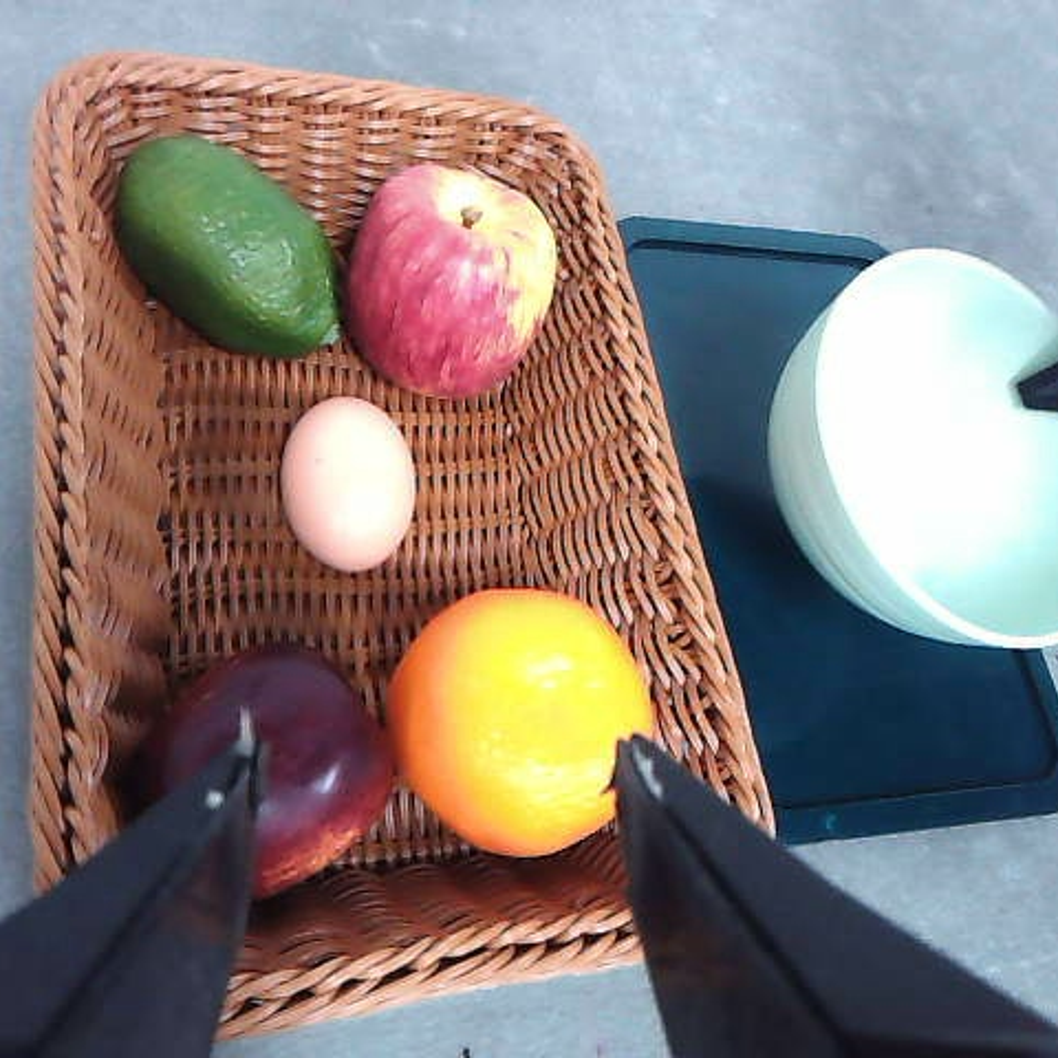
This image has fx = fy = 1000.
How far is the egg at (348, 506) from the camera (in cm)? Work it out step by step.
Physical span ≈ 5.7 cm
Opposite edges: (348, 397), (348, 569)
Span in the image = 569 - 397 = 172 px
Distance from the camera = focal length * physical span / span in the image = 1000 * 5.7 / 172 = 33.1 cm
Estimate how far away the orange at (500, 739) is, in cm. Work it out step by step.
Physical span ≈ 7.3 cm
Opposite edges: (432, 808), (611, 629)
Span in the image = sqrt((611 - 432)^2 + (808 - 629)^2) = 253 px
Distance from the camera = focal length * physical span / span in the image = 1000 * 7.3 / 253 = 28.9 cm
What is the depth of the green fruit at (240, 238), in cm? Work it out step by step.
Physical span ≈ 5.4 cm
Opposite edges: (177, 311), (283, 190)
Span in the image = sqrt((283 - 177)^2 + (311 - 190)^2) = 161 px
Distance from the camera = focal length * physical span / span in the image = 1000 * 5.4 / 161 = 33.5 cm
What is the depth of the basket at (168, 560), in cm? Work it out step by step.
Physical span ≈ 19.8 cm
Opposite edges: (36, 474), (664, 421)
Span in the image = sqrt((664 - 36)^2 + (474 - 421)^2) = 630 px
Distance from the camera = focal length * physical span / span in the image = 1000 * 19.8 / 630 = 31.4 cm
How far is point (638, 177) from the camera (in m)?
0.48
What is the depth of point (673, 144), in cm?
49.4
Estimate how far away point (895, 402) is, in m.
0.40
